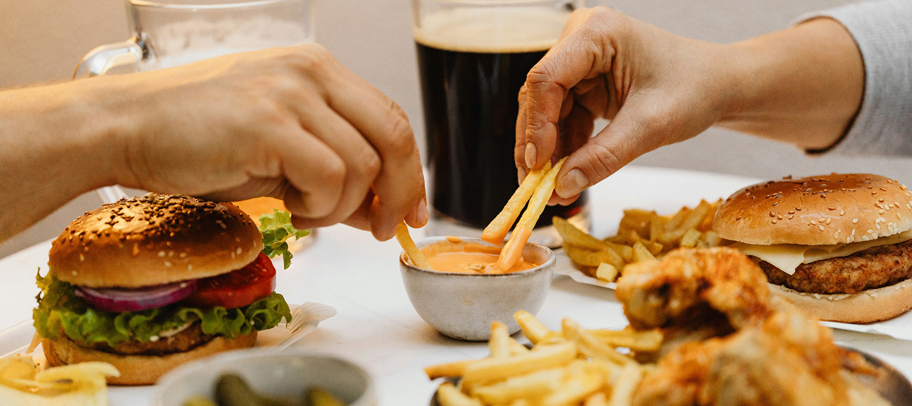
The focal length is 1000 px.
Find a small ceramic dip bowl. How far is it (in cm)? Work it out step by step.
Pixel: (476, 293)
Edge pixels: (409, 298), (549, 285)
Size in pixels = sqrt((549 - 409)^2 + (298 - 285)^2) = 141 px
True size ≈ 7.4 cm
Distance = focal length * true size / size in pixels = 1000 * 7.4 / 141 = 52.5 cm
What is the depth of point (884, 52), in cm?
75.2
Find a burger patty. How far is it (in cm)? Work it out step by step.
Pixel: (160, 344)
Edge pixels: (90, 348), (214, 336)
Size in pixels = sqrt((214 - 90)^2 + (348 - 336)^2) = 125 px
True size ≈ 6.3 cm
Distance = focal length * true size / size in pixels = 1000 * 6.3 / 125 = 50.4 cm
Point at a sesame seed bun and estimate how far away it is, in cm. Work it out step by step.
Pixel: (154, 243)
Edge pixels: (50, 254), (258, 232)
Size in pixels = sqrt((258 - 50)^2 + (254 - 232)^2) = 209 px
True size ≈ 10.6 cm
Distance = focal length * true size / size in pixels = 1000 * 10.6 / 209 = 50.7 cm
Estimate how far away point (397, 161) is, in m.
0.490
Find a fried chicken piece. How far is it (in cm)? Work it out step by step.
Pixel: (694, 287)
Edge pixels: (615, 291), (765, 284)
Size in pixels = sqrt((765 - 615)^2 + (291 - 284)^2) = 150 px
True size ≈ 6.1 cm
Distance = focal length * true size / size in pixels = 1000 * 6.1 / 150 = 40.7 cm
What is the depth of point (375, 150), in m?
0.484
